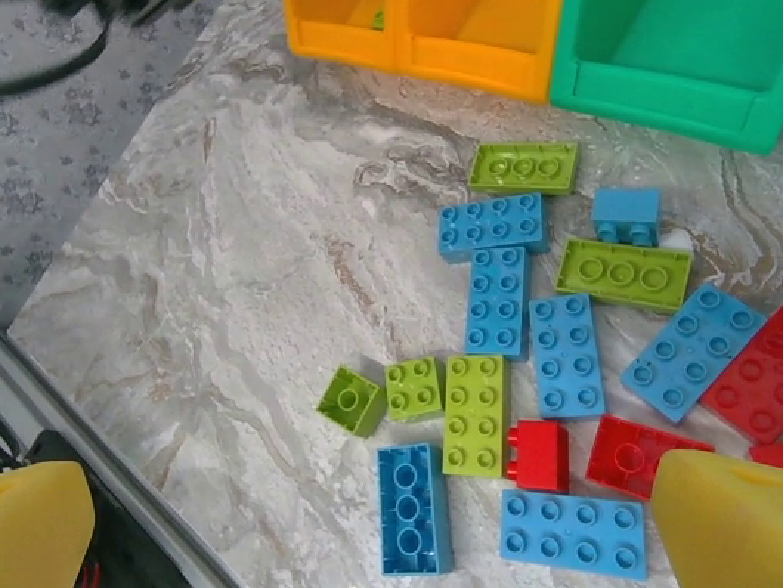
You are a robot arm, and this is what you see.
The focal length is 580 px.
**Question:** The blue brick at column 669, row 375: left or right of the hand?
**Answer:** right

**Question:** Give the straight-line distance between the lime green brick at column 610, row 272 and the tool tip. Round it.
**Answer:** ~10 inches

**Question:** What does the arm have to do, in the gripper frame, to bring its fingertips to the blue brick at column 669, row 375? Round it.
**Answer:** right: 6 inches / down: 4 inches / forward: 6 inches

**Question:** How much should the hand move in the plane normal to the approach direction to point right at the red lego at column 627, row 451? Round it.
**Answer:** right: 5 inches / down: 5 inches

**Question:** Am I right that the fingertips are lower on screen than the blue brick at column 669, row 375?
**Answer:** yes

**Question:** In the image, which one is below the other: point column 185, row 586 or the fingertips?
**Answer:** point column 185, row 586

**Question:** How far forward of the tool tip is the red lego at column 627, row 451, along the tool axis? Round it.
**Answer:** ~5 inches

